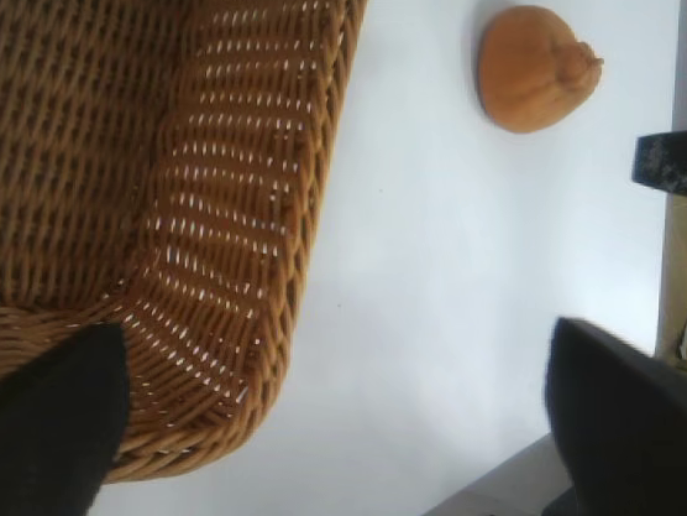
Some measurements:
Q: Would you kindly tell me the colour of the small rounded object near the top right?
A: The small rounded object is orange-brown.
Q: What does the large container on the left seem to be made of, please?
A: Woven wicker
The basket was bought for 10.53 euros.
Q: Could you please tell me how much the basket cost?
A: The basket cost 10.53 euros.
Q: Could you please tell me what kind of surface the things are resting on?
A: A smooth white surface
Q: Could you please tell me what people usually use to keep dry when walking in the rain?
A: An umbrella or a raincoat
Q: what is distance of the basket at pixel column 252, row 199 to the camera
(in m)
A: 0.244 meters.
